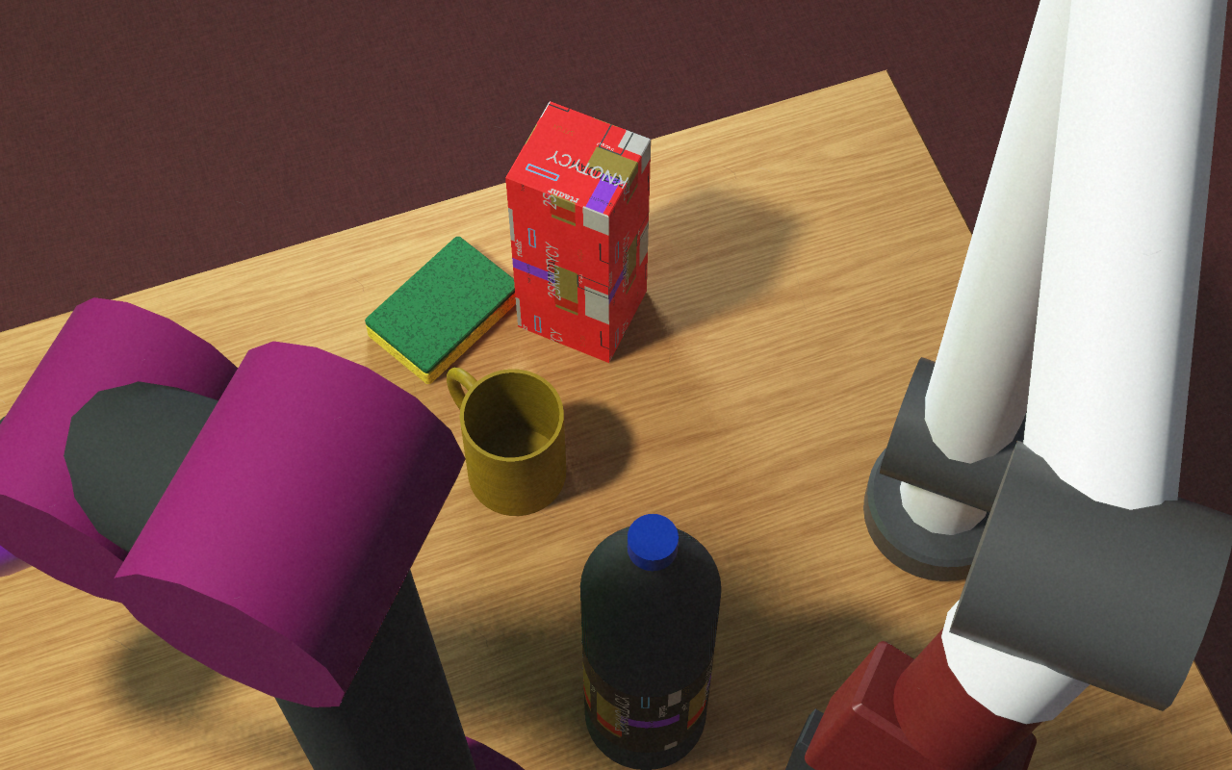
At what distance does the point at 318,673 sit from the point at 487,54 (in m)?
1.999

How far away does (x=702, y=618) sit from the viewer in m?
1.247

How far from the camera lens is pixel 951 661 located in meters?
0.901

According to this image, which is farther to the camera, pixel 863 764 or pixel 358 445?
pixel 863 764

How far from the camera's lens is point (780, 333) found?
1619 millimetres

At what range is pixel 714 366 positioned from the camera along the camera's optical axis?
1605mm

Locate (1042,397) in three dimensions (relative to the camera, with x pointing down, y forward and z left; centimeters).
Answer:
(0.5, 86.2, -18.1)

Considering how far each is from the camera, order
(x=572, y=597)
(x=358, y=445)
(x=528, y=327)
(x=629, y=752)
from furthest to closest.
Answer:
(x=528, y=327)
(x=572, y=597)
(x=629, y=752)
(x=358, y=445)

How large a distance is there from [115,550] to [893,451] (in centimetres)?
62.5

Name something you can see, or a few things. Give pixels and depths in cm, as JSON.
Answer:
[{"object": "box", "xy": [579, 230], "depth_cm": 145.1}, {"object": "sponge", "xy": [442, 310], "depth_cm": 160.0}]

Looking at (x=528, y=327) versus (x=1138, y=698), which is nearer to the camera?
(x=1138, y=698)

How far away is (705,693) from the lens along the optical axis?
1.382 m

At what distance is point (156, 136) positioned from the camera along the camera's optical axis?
2657 millimetres

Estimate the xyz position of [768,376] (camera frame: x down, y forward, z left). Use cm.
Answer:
(-0.6, 160.1, -12.0)

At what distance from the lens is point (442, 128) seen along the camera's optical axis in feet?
8.738

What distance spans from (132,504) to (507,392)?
65.3 cm

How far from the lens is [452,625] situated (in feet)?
4.928

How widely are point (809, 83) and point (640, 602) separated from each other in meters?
1.587
